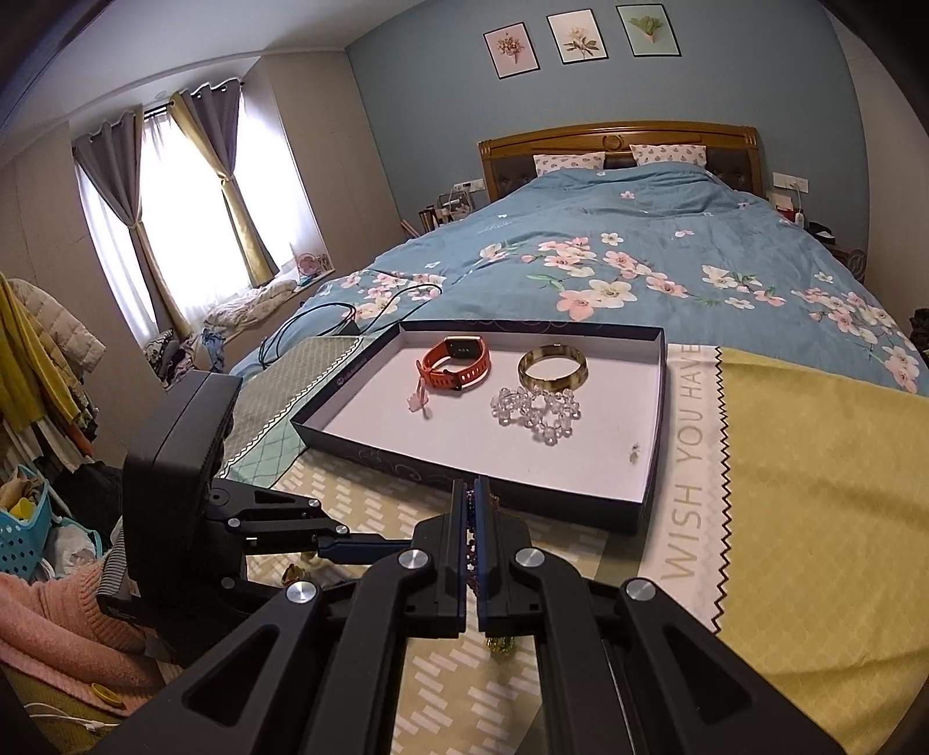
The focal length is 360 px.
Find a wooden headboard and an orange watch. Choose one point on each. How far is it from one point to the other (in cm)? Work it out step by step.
Wooden headboard: pixel (501, 158), depth ≈ 195.7 cm
Orange watch: pixel (456, 347), depth ≈ 36.0 cm
Difference across the image ≈ 157.3 cm
Depth difference = 195.7 - 36.0 = 159.7 cm
Total distance = sqrt(difference across the image^2 + depth difference^2) = sqrt(157.3^2 + 159.7^2) = 224.2 cm
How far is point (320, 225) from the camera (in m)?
2.17
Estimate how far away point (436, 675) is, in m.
0.14
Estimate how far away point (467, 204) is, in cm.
234.9
